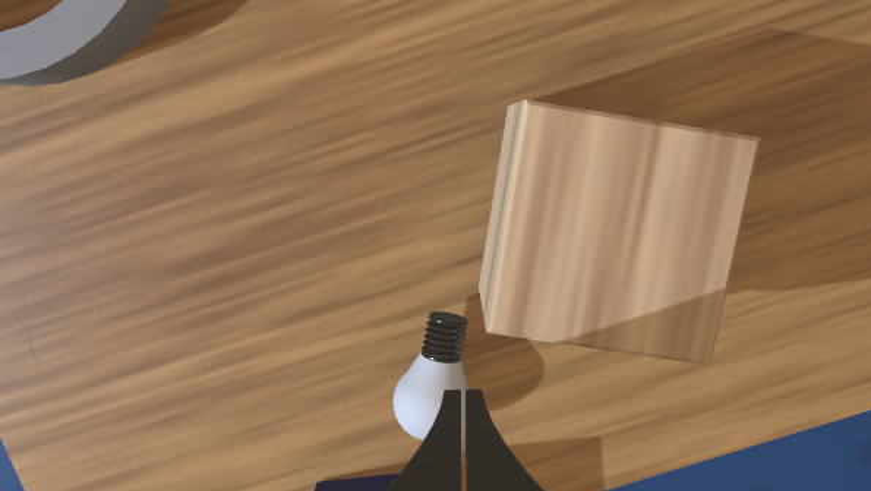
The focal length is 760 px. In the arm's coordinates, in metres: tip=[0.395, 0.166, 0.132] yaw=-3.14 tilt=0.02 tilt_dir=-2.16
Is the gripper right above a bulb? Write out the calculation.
Bulb: at (432, 375)
Going straight down, the gripper lands at: (460, 338)
Gap right in the image ≈ -0.008 m
Gap up in the image ≈ -0.006 m
Image right, in the arm's axes = (cos(yaw), sin(yaw)) = (cos(-3.14), sin(-3.14)) = (-1.000, -0.002)
Image up, in the arm's axes = (-sin(yaw), cos(yaw)) = (0.002, -1.000)
Move = gap right · image right + gap up · image up = -0.008 · (-1.000, -0.002) + (-0.006) · (0.002, -1.000) = (0.008, 0.006) m
Goal = tip + move = (0.395, 0.166) + (0.008, 0.006) = (0.403, 0.172) m
Length of the move = √(0.008² + 0.006²) = 0.010 m
Lined up (within 0.02 m)? 0.010 < 0.02, so yes
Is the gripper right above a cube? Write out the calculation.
Cube: at (614, 230)
Going straight down, the gripper lands at: (460, 338)
Gap right in the image ≈ 0.034 m
Gap up in the image ≈ 0.040 m
Image right, in the arm's axes = (cos(yaw), sin(yaw)) = (cos(-3.14), sin(-3.14)) = (-1.000, -0.002)
Image up, in the arm's axes = (-sin(yaw), cos(yaw)) = (0.002, -1.000)
Move = gap right · image right + gap up · image up = 0.034 · (-1.000, -0.002) + 0.040 · (0.002, -1.000) = (-0.034, -0.040) m
Goal = tip + move = (0.395, 0.166) + (-0.034, -0.040) = (0.361, 0.126) m
Length of the move = √((-0.034)² + (-0.040)²) = 0.052 m
Lined up (within 0.02 m)? 0.052 ≥ 0.02, so no
